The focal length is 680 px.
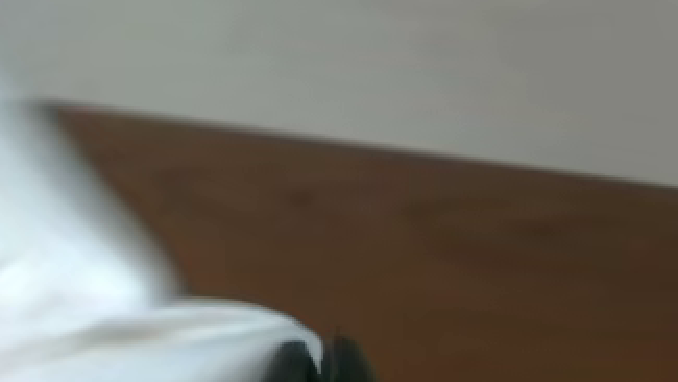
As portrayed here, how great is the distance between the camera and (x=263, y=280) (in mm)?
489

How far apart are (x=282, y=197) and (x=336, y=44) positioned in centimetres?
14.7

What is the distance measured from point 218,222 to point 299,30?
0.190 metres

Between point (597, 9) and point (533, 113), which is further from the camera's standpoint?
point (533, 113)

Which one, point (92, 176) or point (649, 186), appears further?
point (649, 186)

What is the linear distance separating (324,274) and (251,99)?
21.7 cm

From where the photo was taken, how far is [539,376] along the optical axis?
44.1 centimetres

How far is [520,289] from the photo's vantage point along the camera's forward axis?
0.512 meters

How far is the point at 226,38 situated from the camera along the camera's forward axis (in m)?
0.612

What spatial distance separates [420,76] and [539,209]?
159mm

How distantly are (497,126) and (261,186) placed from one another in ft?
0.745

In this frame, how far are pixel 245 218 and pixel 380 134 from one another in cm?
17.1

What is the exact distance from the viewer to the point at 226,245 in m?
0.516

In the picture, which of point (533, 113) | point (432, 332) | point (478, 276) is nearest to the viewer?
point (432, 332)

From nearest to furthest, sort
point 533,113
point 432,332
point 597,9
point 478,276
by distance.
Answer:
point 432,332
point 478,276
point 597,9
point 533,113

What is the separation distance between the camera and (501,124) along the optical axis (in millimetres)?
634

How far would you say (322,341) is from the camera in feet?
1.461

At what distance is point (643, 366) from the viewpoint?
1.505 feet

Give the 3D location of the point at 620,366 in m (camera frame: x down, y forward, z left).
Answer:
(0.114, 0.456, -0.184)

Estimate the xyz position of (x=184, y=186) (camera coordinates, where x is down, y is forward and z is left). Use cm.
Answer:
(-0.4, 57.7, 13.2)

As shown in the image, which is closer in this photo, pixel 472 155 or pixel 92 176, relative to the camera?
pixel 92 176

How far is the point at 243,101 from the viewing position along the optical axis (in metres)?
0.642

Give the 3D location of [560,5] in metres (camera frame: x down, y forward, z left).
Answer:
(-0.159, 0.573, -0.189)
